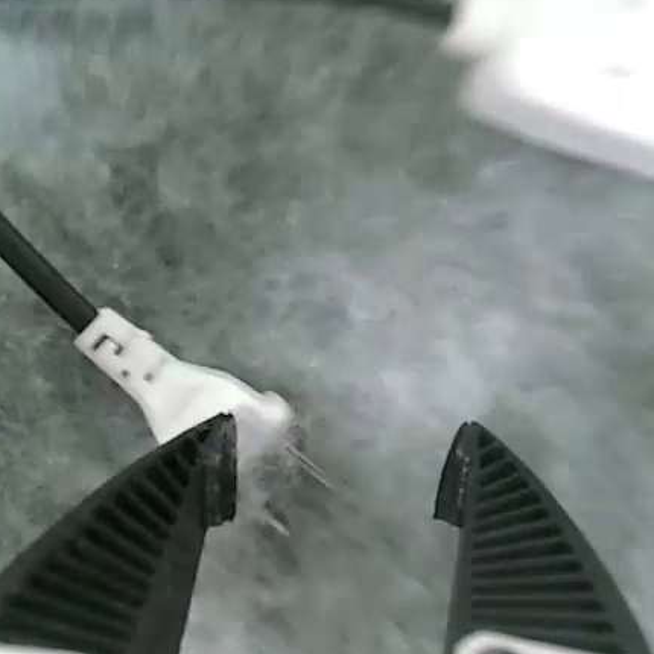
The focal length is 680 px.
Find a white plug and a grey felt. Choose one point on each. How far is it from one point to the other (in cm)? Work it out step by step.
White plug: pixel (180, 394), depth ~ 13.1 cm
Grey felt: pixel (262, 178), depth ~ 13.2 cm
Gap in the image plane ~ 4.4 cm
Depth gap = 13.2 - 13.1 = 0.1 cm
Distance = sqrt(gap in the image plane**2 + depth gap**2) = sqrt(4.4**2 + 0.1**2) = 4.4 cm
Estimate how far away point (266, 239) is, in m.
0.13
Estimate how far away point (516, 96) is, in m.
0.11
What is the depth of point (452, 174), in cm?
13.4
